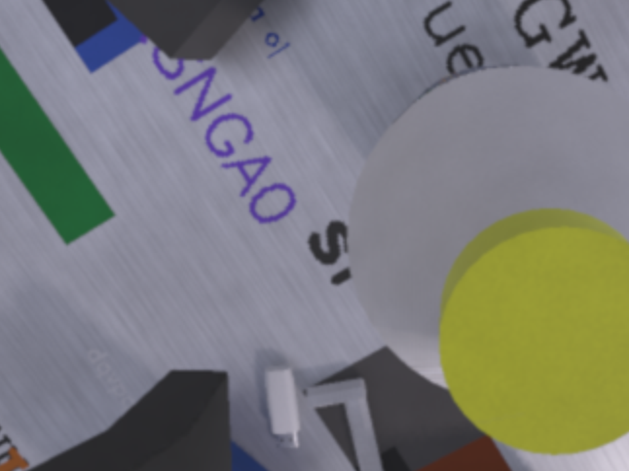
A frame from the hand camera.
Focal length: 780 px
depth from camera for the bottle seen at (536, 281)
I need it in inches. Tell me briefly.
Maybe 4 in.
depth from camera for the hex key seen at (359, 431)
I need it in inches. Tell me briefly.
Maybe 12 in.
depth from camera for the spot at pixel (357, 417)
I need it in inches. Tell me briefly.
Maybe 12 in.
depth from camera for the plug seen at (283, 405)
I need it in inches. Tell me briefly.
Maybe 12 in.
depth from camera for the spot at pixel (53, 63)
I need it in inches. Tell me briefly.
Maybe 12 in.
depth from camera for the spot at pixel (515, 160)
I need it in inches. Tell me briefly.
Maybe 5 in.
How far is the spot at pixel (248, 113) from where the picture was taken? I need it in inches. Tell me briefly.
Around 11 in.
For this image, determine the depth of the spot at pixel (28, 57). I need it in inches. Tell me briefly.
Roughly 12 in from the viewpoint.
